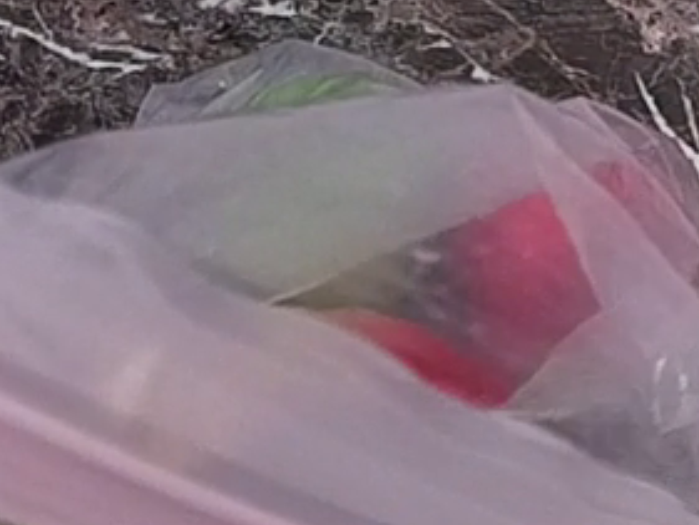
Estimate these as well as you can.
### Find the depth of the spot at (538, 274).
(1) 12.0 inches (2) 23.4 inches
1

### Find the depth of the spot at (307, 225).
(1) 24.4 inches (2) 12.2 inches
2

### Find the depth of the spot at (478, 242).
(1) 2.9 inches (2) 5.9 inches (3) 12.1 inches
3

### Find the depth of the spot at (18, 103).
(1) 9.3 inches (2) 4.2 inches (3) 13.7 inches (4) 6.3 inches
3

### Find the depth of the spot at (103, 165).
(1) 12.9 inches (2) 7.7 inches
1

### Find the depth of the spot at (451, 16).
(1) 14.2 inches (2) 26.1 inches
1

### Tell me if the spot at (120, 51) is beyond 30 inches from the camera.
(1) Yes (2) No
2

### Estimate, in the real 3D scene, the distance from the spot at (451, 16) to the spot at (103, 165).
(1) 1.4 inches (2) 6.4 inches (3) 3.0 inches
2

